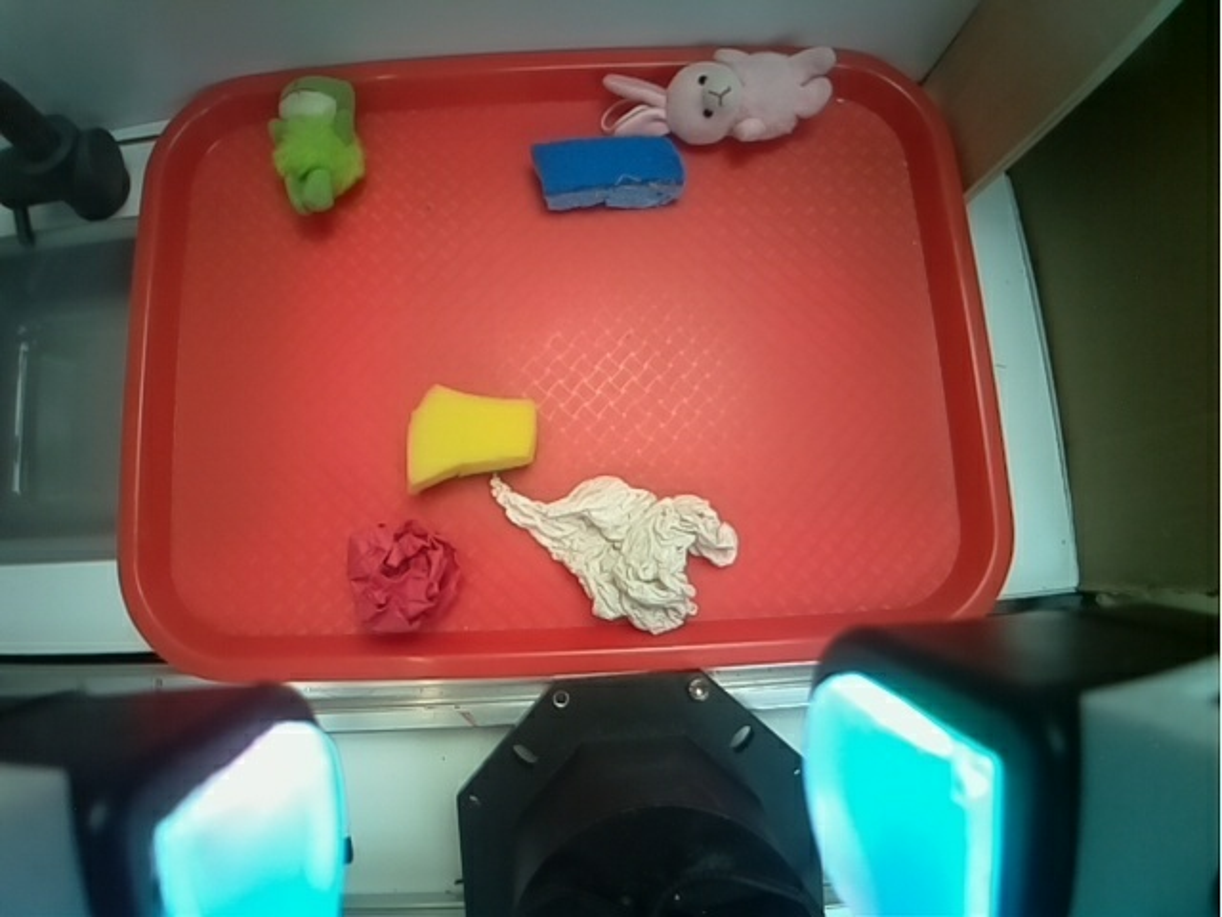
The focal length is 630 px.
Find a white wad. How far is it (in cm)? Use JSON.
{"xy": [627, 543], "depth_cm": 27.4}
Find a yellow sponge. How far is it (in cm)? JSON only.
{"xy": [470, 434], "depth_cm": 26.6}
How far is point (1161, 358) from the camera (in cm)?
25.8
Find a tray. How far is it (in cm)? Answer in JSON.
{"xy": [821, 287], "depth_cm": 31.7}
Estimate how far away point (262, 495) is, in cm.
29.5
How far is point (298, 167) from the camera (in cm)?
29.1
